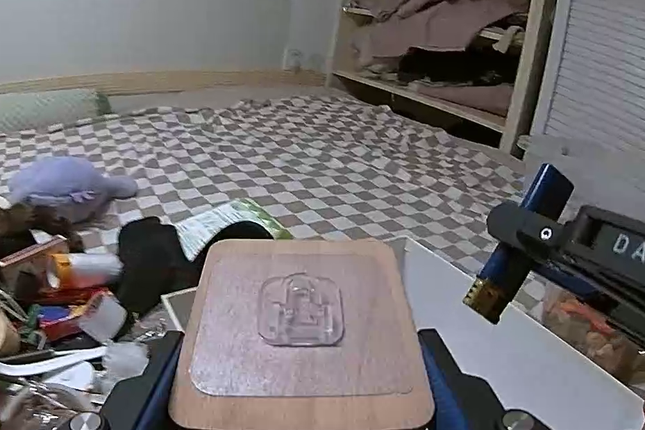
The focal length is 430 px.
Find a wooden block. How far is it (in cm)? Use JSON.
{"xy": [249, 397], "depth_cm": 9.4}
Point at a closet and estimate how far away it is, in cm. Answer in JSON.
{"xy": [388, 77], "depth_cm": 145.5}
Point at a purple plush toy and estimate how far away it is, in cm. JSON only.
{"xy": [71, 187], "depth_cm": 55.8}
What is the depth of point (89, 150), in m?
0.85
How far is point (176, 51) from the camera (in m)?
1.25
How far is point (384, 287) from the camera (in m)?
0.12
